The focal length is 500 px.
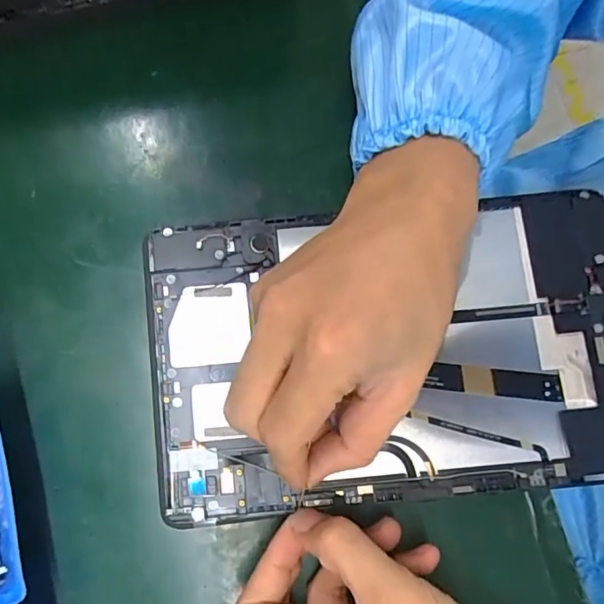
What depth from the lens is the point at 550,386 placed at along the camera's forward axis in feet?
0.867

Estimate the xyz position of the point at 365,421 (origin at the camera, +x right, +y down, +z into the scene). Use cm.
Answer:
(2.6, 5.2, 21.4)

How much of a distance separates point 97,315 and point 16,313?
4.6 cm

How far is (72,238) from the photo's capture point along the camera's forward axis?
28.4 centimetres

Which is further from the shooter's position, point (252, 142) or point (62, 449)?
point (252, 142)

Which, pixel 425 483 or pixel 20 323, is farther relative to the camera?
pixel 20 323

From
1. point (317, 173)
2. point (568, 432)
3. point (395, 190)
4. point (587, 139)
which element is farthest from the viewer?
point (587, 139)

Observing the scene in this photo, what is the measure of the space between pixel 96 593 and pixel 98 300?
158 mm

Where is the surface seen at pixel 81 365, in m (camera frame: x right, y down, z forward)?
(-0.125, 0.036, 0.268)

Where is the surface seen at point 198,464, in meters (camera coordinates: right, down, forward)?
(-0.051, 0.080, 0.234)

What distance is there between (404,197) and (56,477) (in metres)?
0.220

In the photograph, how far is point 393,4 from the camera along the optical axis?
0.836 feet

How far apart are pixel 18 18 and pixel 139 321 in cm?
19.7

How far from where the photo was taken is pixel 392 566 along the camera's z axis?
7.57 inches

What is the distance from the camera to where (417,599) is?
0.185 metres

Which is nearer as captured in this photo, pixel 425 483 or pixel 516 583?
pixel 425 483

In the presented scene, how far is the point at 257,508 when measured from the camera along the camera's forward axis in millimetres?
234

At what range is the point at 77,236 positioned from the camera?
0.285 meters

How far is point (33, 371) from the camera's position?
0.264 m

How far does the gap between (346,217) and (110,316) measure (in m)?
0.145

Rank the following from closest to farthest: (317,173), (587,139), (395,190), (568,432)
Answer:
(395,190)
(568,432)
(317,173)
(587,139)

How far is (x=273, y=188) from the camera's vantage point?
0.310 metres

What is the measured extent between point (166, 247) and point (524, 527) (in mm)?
242
